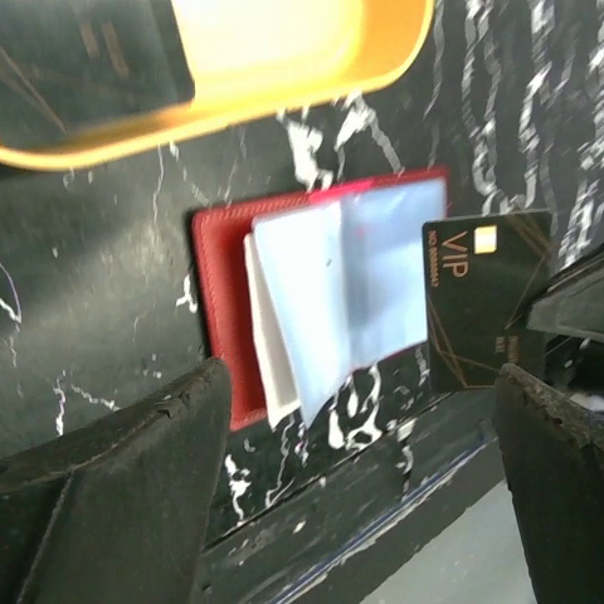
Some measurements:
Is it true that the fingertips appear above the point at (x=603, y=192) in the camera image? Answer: no
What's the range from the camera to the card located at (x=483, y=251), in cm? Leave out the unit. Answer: 22.4
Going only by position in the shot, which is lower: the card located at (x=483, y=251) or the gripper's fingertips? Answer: the gripper's fingertips
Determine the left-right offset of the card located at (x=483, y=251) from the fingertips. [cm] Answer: right: 5.0
